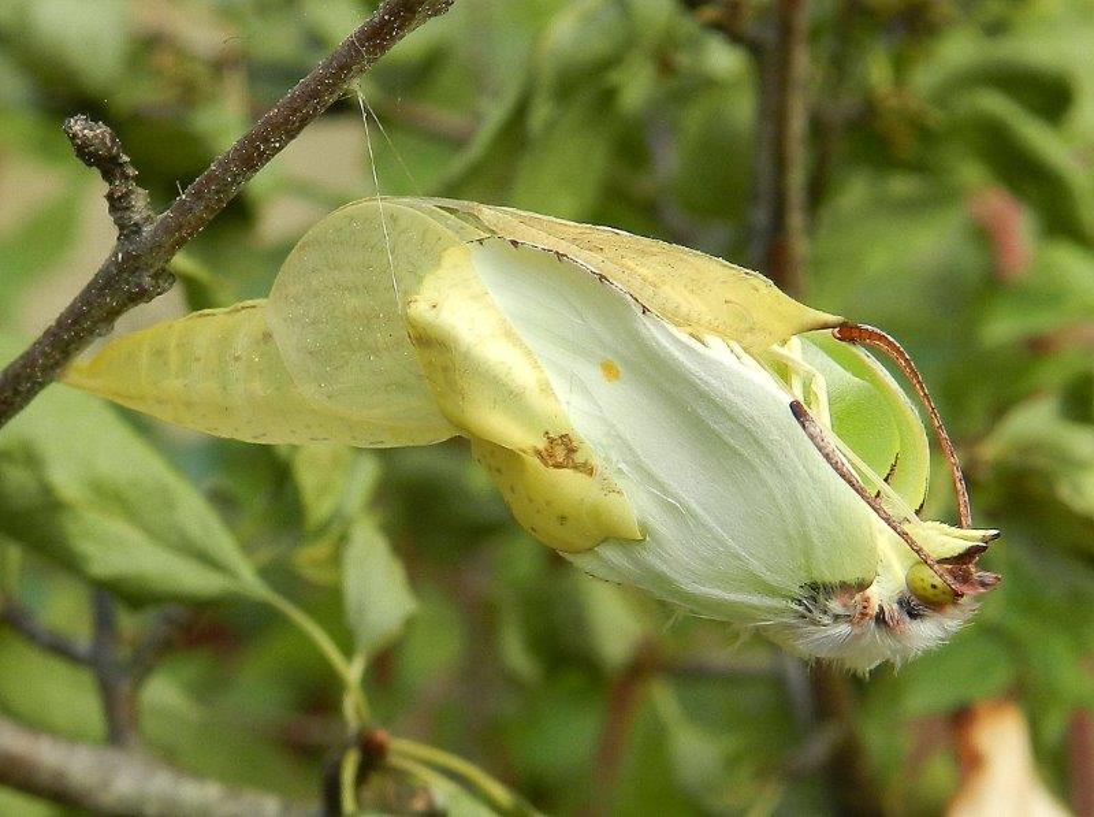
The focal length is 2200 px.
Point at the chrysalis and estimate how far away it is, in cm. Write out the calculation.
Location: (599, 411)
Endpoints: (114, 342), (989, 534)
Span in the image = sqrt((989 - 114)^2 + (534 - 342)^2) = 896 px
Physical span ≈ 2.7 cm
Distance from the camera = focal length * physical span / span in the image = 2200 * 2.7 / 896 = 6.6 cm
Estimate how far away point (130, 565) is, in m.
0.086
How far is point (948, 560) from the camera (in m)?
0.065
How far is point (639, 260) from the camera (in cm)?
6.7
